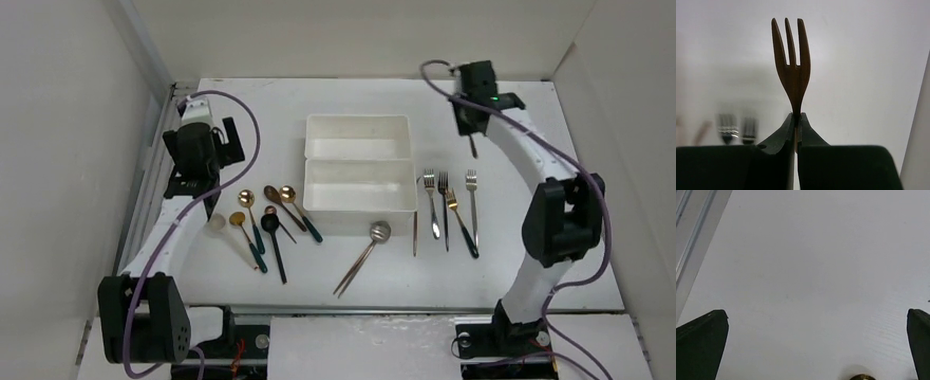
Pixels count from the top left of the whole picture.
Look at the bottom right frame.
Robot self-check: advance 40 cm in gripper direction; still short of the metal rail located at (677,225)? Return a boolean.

false

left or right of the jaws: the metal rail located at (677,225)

left

